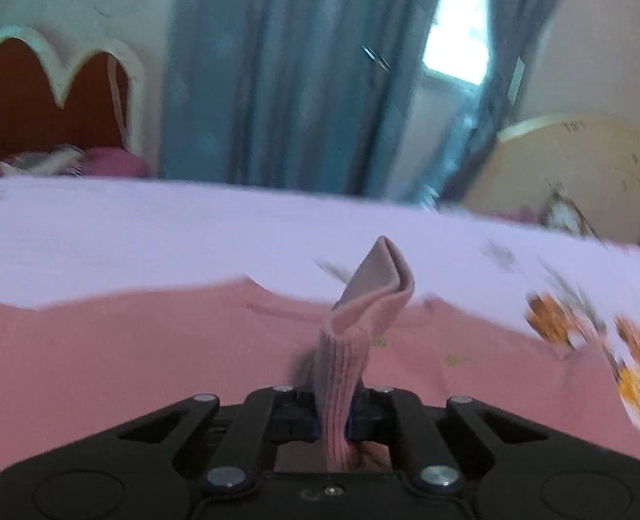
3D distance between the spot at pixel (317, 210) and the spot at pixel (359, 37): 35.1 inches.
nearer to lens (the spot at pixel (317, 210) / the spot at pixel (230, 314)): The spot at pixel (230, 314).
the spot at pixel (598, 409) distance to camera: 8.9 inches.
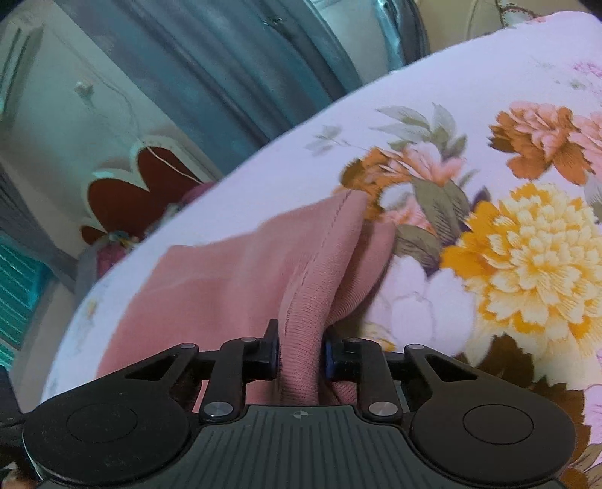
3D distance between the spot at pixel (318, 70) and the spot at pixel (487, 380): 46.5 inches.
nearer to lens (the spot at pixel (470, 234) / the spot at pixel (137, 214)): The spot at pixel (470, 234).
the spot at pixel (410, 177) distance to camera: 8.5 inches.
